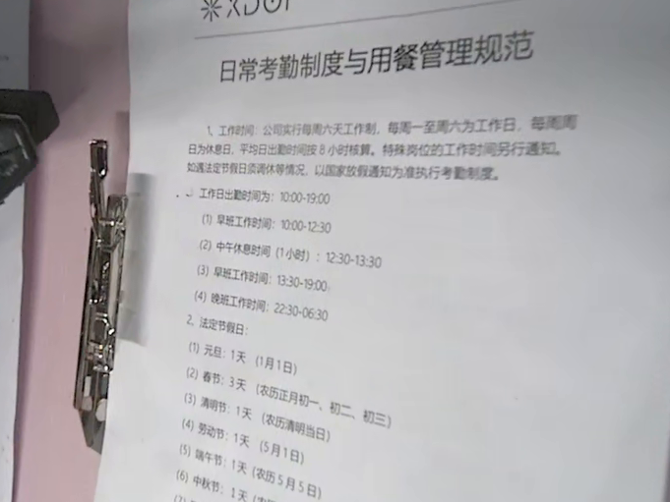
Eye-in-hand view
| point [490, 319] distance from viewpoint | 8 inches |
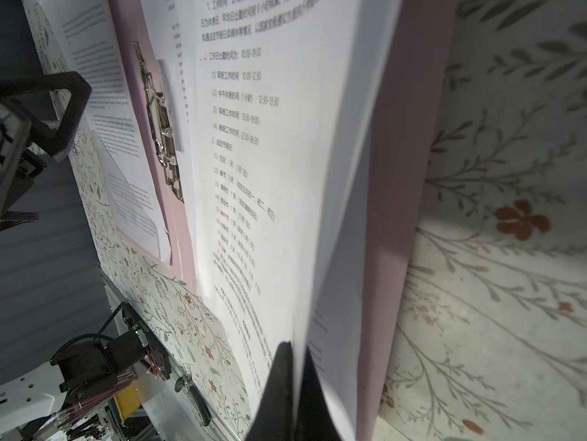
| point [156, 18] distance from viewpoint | 7 inches |
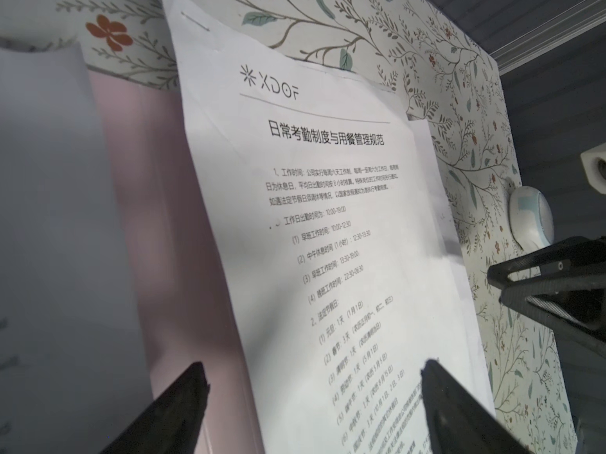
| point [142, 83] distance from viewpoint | 5 inches |
